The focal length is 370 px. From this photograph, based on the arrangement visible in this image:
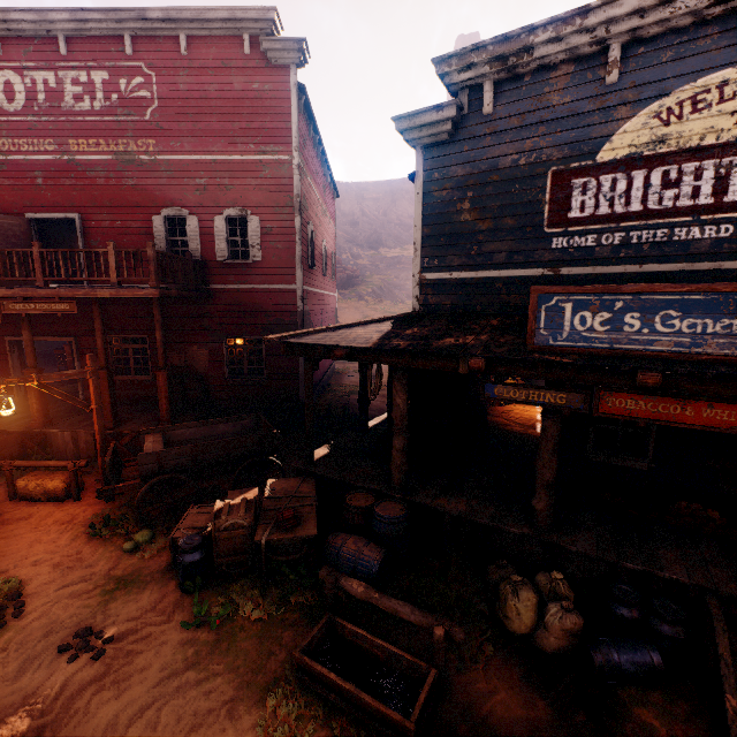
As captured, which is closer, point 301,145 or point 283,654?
point 283,654

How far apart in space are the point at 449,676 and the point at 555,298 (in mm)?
4965

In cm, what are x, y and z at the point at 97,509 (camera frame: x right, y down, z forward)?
(-596, 310, 809)

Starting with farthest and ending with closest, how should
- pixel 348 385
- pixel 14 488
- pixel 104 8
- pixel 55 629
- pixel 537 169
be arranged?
pixel 348 385
pixel 104 8
pixel 14 488
pixel 537 169
pixel 55 629

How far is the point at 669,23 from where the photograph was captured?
5348mm

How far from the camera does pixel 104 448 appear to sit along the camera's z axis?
8.20 m

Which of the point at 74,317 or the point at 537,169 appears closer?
the point at 537,169

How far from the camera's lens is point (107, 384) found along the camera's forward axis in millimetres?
10172

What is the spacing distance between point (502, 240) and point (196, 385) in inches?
405

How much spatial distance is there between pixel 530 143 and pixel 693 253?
3.21 meters

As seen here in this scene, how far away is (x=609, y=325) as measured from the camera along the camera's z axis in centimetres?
468

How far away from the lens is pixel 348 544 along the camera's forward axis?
236 inches

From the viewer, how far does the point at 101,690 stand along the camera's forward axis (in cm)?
432

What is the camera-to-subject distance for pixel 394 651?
169 inches

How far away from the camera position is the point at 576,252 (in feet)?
21.1

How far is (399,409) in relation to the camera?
6.60 m

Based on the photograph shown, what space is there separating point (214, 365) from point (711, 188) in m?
13.0

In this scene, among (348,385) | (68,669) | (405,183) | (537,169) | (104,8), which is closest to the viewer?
(68,669)

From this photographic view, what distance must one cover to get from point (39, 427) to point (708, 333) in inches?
577

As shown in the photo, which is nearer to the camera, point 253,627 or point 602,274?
point 253,627

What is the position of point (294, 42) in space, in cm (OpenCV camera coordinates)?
(-218, -960, 1084)

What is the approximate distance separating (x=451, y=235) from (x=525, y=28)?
3324 millimetres

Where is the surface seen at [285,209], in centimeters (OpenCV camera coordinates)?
(-270, -517, 1194)
